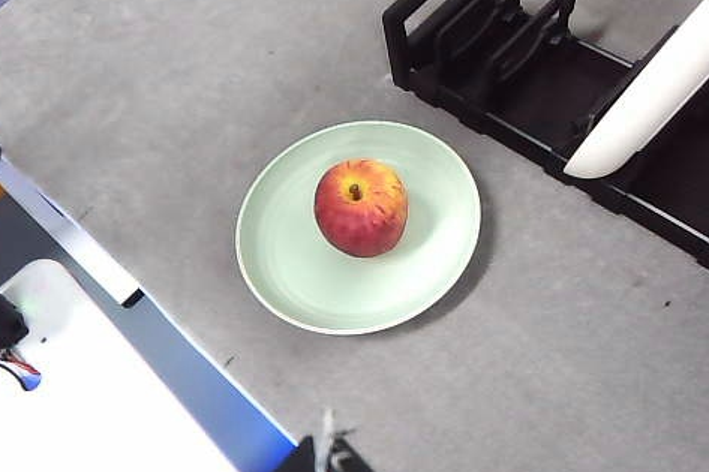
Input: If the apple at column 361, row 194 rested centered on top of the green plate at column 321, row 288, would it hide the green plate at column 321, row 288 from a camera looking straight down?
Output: no
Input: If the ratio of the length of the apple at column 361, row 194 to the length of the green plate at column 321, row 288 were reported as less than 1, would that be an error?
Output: no
